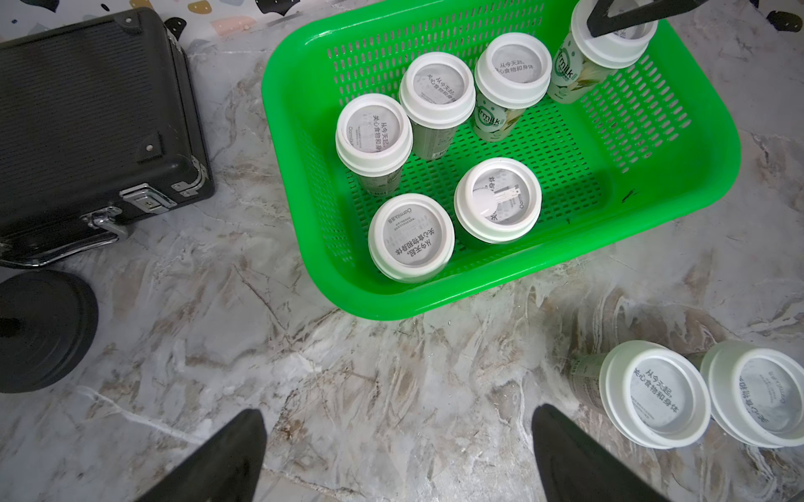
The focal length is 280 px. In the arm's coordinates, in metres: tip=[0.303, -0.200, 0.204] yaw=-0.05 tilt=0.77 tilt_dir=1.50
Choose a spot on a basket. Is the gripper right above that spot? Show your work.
Basket: pixel (632, 155)
Spot straight below the gripper: (392, 374)
Error right in the image ~ 0.250 m
Error up in the image ~ 0.204 m
Image right, in the arm's axes = (cos(yaw), sin(yaw)) = (cos(-0.05), sin(-0.05)) = (0.999, -0.050)
Image up, in the arm's axes = (-sin(yaw), cos(yaw)) = (0.050, 0.999)
Move = error right * image right + error up * image up = 0.250 * (0.999, -0.050) + 0.204 * (0.050, 0.999) = (0.260, 0.191) m
New position = tip + move = (0.303, -0.200) + (0.260, 0.191) = (0.563, -0.009) m
Length of the move = sqrt(0.260**2 + 0.191**2) = 0.323 m
Lined up (within 0.02 m)? 0.323 >= 0.02, so no
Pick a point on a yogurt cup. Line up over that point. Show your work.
Yogurt cup: pixel (375, 131)
Spot straight below the gripper: (392, 374)
Error right in the image ~ -0.017 m
Error up in the image ~ 0.193 m
Image right, in the arm's axes = (cos(yaw), sin(yaw)) = (cos(-0.05), sin(-0.05)) = (0.999, -0.050)
Image up, in the arm's axes = (-sin(yaw), cos(yaw)) = (0.050, 0.999)
Move = error right * image right + error up * image up = -0.017 * (0.999, -0.050) + 0.193 * (0.050, 0.999) = (-0.007, 0.194) m
New position = tip + move = (0.303, -0.200) + (-0.007, 0.194) = (0.296, -0.006) m
Length of the move = sqrt((-0.007)**2 + 0.194**2) = 0.194 m
Already lined up (within 0.02 m)? 0.194 >= 0.02, so no
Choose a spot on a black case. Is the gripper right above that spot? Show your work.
Black case: pixel (104, 161)
Spot straight below the gripper: (392, 374)
Error right in the image ~ -0.270 m
Error up in the image ~ 0.180 m
Image right, in the arm's axes = (cos(yaw), sin(yaw)) = (cos(-0.05), sin(-0.05)) = (0.999, -0.050)
Image up, in the arm's axes = (-sin(yaw), cos(yaw)) = (0.050, 0.999)
Move = error right * image right + error up * image up = -0.270 * (0.999, -0.050) + 0.180 * (0.050, 0.999) = (-0.261, 0.193) m
New position = tip + move = (0.303, -0.200) + (-0.261, 0.193) = (0.042, -0.007) m
Length of the move = sqrt((-0.261)**2 + 0.193**2) = 0.325 m
Lined up (within 0.02 m)? 0.325 >= 0.02, so no
